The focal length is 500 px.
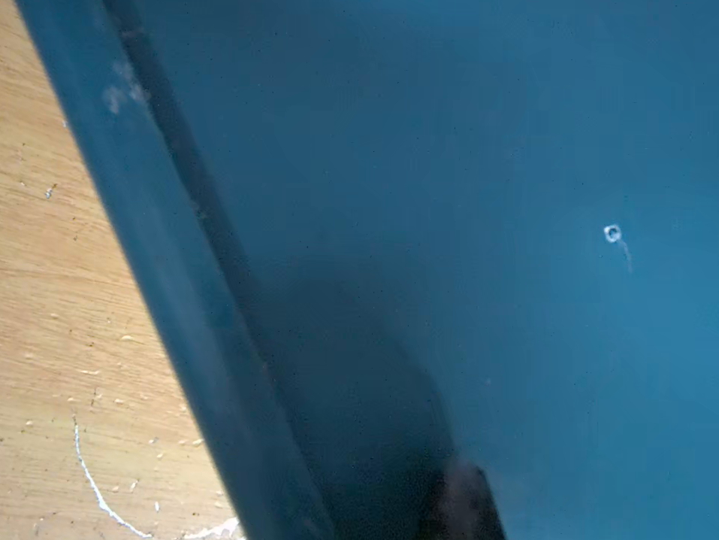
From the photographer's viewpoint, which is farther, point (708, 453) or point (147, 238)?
point (708, 453)

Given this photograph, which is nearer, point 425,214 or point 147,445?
point 425,214

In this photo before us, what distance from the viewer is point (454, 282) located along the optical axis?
0.10 meters

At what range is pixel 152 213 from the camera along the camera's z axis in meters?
0.09

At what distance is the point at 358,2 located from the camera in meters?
0.10

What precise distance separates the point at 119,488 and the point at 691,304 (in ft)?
0.96

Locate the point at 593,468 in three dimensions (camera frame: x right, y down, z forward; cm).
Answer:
(5.2, 4.1, 11.0)

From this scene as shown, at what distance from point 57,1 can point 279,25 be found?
0.117ft

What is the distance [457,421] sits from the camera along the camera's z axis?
0.340 ft

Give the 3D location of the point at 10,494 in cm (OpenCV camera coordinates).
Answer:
(-16.7, 10.0, 29.4)

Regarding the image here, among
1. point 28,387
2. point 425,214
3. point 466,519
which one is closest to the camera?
point 466,519

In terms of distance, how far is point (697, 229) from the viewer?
0.393ft

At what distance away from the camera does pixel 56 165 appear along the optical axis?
0.30m

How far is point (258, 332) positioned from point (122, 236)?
0.03 metres

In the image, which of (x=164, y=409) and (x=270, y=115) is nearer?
(x=270, y=115)

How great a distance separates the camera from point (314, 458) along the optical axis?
9.7cm

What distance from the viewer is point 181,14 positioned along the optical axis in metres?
0.10

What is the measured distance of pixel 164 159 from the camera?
0.296 ft

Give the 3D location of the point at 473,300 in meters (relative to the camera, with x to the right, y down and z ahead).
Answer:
(0.025, 0.006, 0.106)

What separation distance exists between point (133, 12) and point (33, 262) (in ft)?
0.80

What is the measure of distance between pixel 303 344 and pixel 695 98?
11.8 centimetres

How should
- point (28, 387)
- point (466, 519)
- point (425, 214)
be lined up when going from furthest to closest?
point (28, 387) → point (425, 214) → point (466, 519)

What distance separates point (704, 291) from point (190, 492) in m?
0.28
